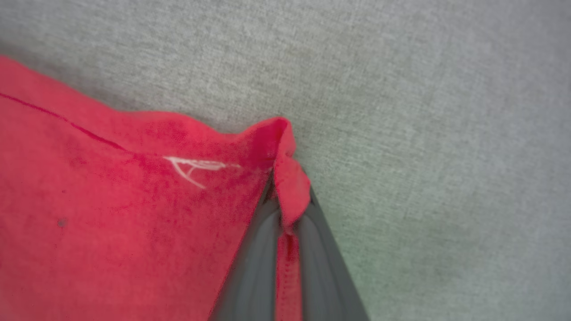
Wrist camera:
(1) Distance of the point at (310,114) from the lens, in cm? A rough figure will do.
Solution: 9 centimeters
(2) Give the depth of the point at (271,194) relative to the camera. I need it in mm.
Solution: 84 millimeters
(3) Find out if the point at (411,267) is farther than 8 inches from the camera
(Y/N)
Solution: N
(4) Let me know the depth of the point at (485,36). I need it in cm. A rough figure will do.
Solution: 10 centimeters
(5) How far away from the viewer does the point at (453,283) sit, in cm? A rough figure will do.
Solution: 12 centimeters
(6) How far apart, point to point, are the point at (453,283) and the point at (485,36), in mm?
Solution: 130 millimeters
